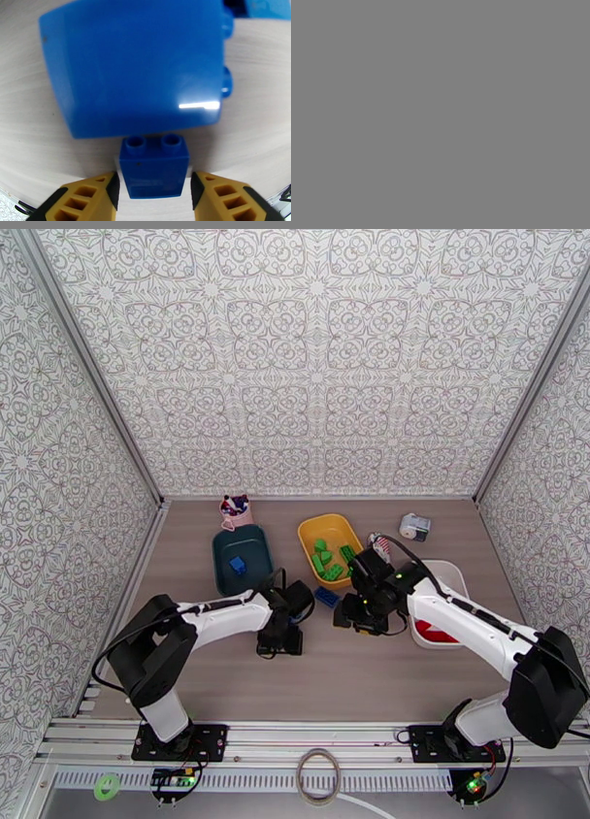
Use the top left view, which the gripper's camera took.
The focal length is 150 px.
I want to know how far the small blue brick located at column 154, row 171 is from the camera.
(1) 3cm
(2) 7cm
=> 2
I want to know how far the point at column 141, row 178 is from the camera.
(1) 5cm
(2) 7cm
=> 2
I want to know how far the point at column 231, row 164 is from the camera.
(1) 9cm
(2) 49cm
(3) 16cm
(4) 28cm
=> 1
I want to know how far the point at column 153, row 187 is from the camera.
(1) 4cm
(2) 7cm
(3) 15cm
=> 2
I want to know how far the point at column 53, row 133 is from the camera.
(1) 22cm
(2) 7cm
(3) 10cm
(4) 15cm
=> 2
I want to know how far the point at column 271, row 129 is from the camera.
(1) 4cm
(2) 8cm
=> 2
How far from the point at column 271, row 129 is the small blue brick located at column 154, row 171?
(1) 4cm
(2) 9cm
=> 2
